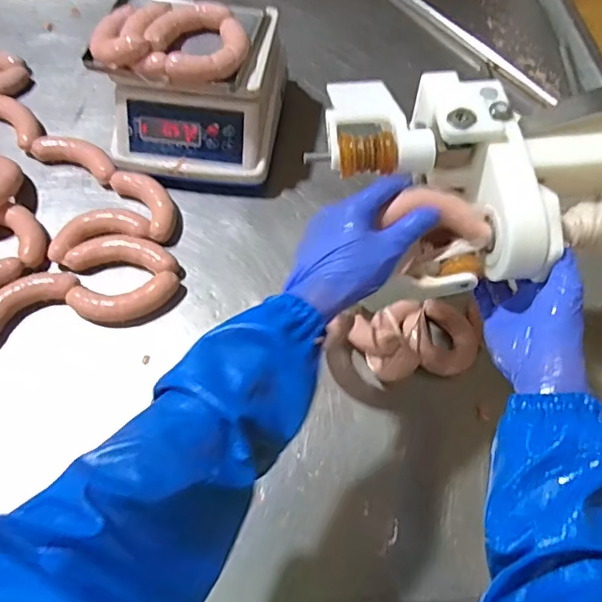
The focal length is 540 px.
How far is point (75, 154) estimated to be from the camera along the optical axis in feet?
2.658

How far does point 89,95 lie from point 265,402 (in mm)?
741

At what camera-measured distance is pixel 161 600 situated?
33.4 cm

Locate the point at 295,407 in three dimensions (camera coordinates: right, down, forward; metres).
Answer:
(-0.004, 0.077, 0.401)

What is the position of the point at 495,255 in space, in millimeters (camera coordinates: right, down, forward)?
(166, -39, 462)

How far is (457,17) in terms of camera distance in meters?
1.026

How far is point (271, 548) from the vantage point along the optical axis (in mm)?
589

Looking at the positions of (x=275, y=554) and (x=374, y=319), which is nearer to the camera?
(x=275, y=554)

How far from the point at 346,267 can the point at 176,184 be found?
1.472 feet

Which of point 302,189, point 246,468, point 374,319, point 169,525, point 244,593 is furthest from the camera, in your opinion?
point 302,189

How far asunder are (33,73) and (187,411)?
0.809 metres

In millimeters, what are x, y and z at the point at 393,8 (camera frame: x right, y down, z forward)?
(177, -564, 1022)

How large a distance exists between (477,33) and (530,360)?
80.8cm

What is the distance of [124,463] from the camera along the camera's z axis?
0.337 metres

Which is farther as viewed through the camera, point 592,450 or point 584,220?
point 584,220

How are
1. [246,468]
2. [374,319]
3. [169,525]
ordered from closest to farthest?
[169,525] → [246,468] → [374,319]

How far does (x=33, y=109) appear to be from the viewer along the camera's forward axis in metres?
0.876

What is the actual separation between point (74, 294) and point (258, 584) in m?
0.410

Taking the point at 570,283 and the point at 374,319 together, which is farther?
the point at 374,319

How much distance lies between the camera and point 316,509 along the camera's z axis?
1.996 ft

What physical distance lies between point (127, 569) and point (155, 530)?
0.078ft

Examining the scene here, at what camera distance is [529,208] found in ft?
1.425

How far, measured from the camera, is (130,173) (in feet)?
2.614
